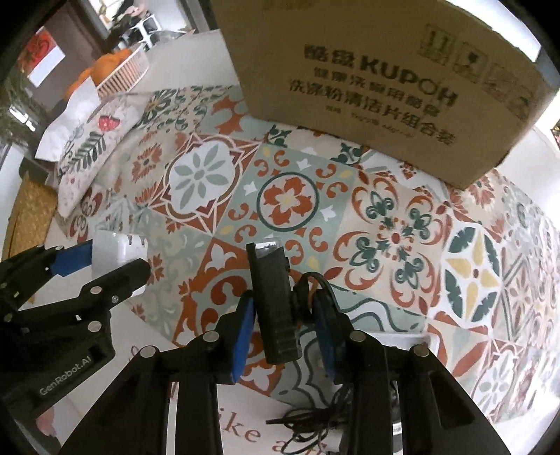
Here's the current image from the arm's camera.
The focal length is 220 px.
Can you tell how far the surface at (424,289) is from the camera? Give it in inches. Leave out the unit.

5

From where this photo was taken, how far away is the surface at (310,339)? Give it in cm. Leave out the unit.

14

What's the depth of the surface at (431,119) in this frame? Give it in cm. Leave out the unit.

11

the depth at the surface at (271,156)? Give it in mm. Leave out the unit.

186

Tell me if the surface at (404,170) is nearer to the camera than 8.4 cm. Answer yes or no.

No.

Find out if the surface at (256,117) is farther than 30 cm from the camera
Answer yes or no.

No.

